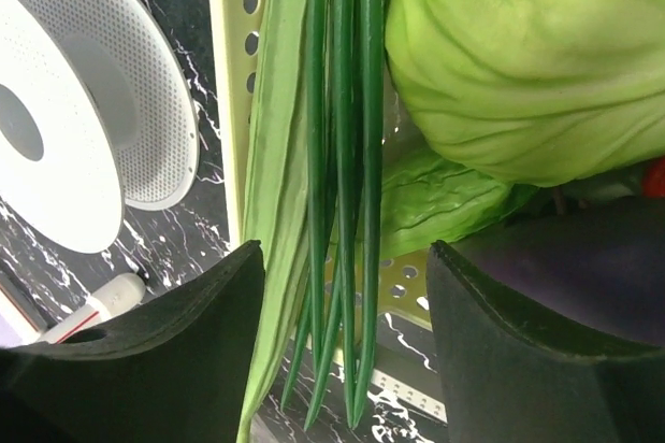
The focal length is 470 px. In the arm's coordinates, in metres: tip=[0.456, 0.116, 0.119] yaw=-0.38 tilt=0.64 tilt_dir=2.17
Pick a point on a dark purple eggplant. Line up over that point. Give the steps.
Dark purple eggplant: pixel (646, 260)
Where the gripper would land: (375, 217)
Error right in the image ≈ 0.079 m
Error up in the image ≈ 0.021 m (measured in the arm's xy plane; from this camera angle, the point appears below the landing spot)
Image right, in the arm's axes = (cos(yaw), sin(yaw)) = (cos(-0.38), sin(-0.38)) = (0.929, -0.371)
Image up, in the arm's axes = (-sin(yaw), cos(yaw)) = (0.371, 0.929)
Move = error right × image right + error up × image up = 0.079 × (0.929, -0.371) + 0.021 × (0.371, 0.929) = (0.081, -0.010) m
New position = tip + move = (0.456, 0.116) + (0.081, -0.010) = (0.537, 0.106) m
Length of the move = √(0.081² + (-0.010)²) = 0.082 m
Lined up before the move (within 0.02 m)? 0.082 ≥ 0.02, so no
